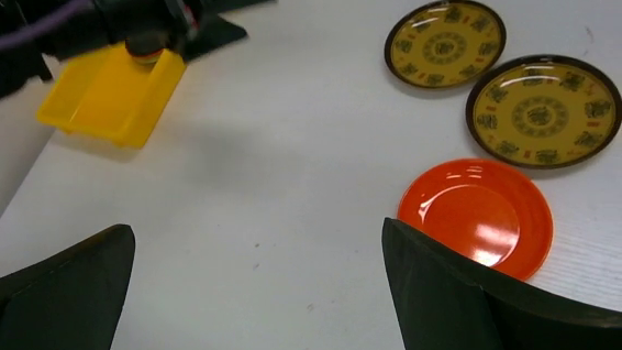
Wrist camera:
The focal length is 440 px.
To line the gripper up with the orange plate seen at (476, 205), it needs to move 22.6 cm to the right.
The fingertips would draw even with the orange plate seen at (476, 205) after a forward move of 19.2 cm.
